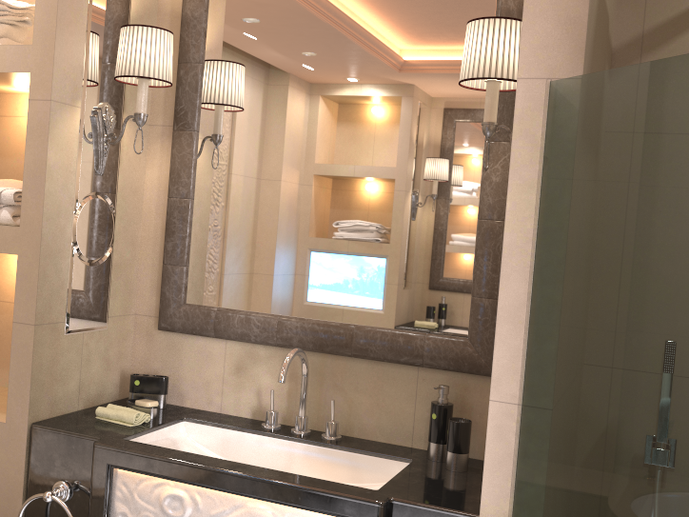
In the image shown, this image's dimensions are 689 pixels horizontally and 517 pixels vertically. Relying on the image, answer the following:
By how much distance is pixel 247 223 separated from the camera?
8.75 ft

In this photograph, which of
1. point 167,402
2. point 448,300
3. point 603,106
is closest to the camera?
point 448,300

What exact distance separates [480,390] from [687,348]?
1593 millimetres

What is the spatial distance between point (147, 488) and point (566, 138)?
2395 millimetres

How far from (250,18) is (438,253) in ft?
3.15

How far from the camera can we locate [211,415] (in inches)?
105

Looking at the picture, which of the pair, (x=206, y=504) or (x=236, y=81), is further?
(x=236, y=81)

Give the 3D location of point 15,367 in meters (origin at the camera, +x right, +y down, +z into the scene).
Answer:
(-0.95, 0.31, 2.39)

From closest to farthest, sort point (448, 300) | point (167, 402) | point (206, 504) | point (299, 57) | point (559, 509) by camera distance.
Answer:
point (206, 504) → point (448, 300) → point (299, 57) → point (167, 402) → point (559, 509)

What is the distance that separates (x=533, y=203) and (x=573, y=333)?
2023 mm

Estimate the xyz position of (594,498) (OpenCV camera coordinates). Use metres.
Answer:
(0.99, 0.95, 3.41)

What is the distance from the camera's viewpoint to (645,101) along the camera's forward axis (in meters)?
3.91

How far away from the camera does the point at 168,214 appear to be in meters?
2.75

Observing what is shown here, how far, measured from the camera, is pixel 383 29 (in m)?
2.51

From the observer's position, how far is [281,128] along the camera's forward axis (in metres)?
2.63

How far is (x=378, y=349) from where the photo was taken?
8.19 feet

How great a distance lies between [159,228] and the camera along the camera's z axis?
9.19 feet

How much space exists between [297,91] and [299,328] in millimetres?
732

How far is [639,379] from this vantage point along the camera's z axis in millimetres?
3588

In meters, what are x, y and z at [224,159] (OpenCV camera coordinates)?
(-0.39, -0.32, 2.70)

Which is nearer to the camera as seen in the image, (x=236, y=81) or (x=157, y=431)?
(x=157, y=431)

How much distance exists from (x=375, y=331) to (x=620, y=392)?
5.03 feet

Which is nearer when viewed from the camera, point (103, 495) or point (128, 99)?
point (103, 495)
